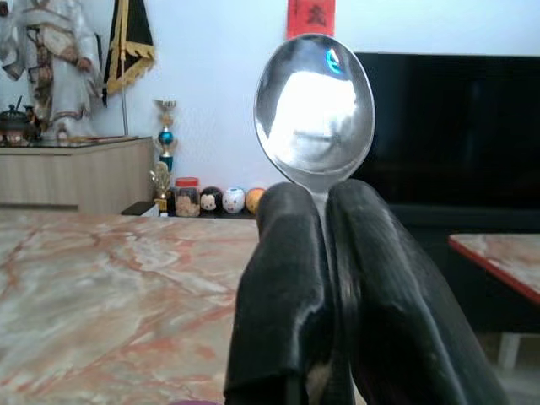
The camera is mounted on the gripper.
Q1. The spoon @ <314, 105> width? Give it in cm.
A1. Maybe 4.4 cm.

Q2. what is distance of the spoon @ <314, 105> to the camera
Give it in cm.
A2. Estimated at 11.3 cm.

